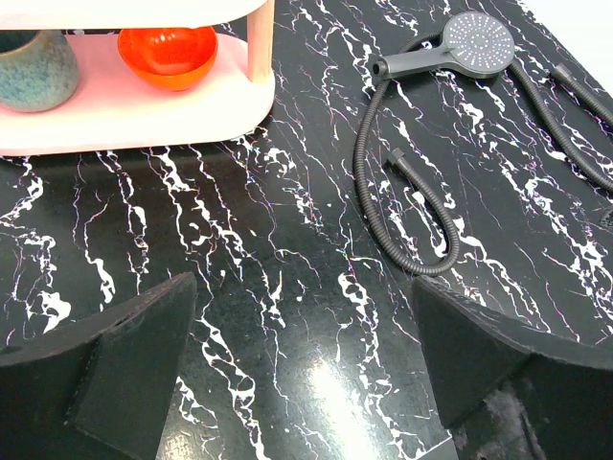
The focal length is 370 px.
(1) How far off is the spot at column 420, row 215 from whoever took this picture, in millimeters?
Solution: It's roughly 482 millimeters from the lens.
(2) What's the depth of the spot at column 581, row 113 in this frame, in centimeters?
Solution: The camera is 59.6 centimeters from the spot at column 581, row 113.
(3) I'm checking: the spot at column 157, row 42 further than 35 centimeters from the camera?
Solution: yes
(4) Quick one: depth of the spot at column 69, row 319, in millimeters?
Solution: I'd say 381 millimeters.
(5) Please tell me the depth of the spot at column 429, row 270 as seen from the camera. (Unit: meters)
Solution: The depth is 0.444 meters.
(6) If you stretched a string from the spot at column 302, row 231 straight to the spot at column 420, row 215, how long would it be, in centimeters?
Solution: About 15.7 centimeters, straight-line.
